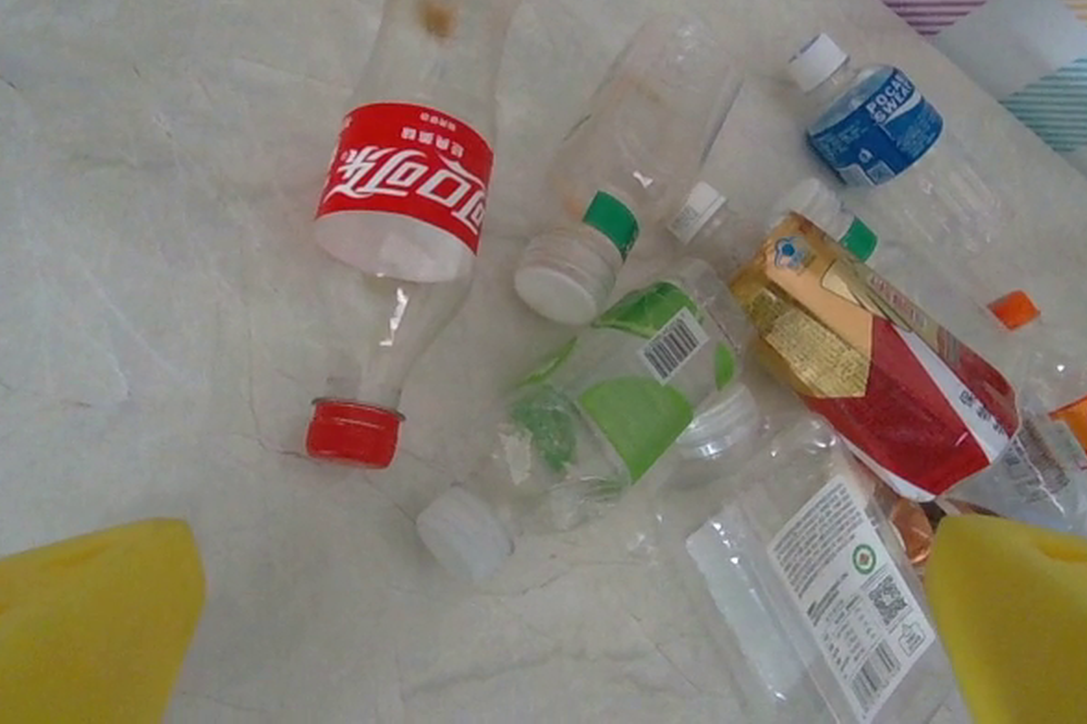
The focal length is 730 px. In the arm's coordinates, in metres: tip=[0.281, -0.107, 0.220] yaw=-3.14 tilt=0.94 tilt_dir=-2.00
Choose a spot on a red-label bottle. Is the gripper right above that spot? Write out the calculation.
Red-label bottle: pixel (405, 198)
Spot straight below the gripper: (277, 559)
Offset right in the picture ≈ 0.016 m
Offset up in the picture ≈ 0.117 m
Picture right, in the arm's axes = (cos(yaw), sin(yaw)) = (cos(-3.14), sin(-3.14)) = (-1.000, -0.002)
Picture up, in the arm's axes = (-sin(yaw), cos(yaw)) = (0.002, -1.000)
Move = offset right * picture right + offset up * picture up = 0.016 * (-1.000, -0.002) + 0.117 * (0.002, -1.000) = (-0.016, -0.117) m
Goal = tip + move = (0.281, -0.107) + (-0.016, -0.117) = (0.265, -0.224) m
Distance to move = sqrt((-0.016)^2 + (-0.117)^2) = 0.118 m
Lined up (within 0.02 m)? 0.118 >= 0.02, so no
